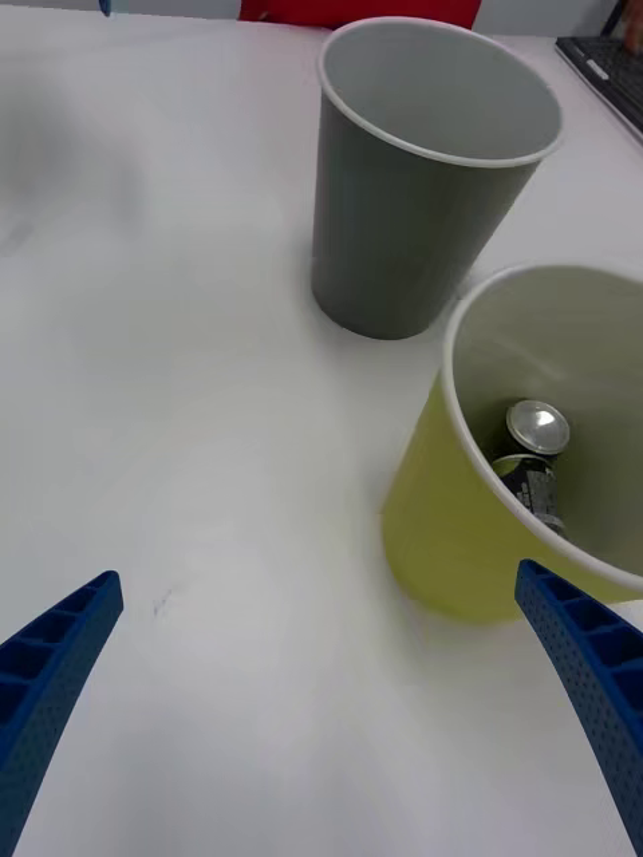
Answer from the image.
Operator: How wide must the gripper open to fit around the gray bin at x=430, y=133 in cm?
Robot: 17.1
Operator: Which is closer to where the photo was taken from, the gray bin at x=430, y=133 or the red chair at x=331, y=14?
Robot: gray bin
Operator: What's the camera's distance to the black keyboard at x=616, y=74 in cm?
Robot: 92.0
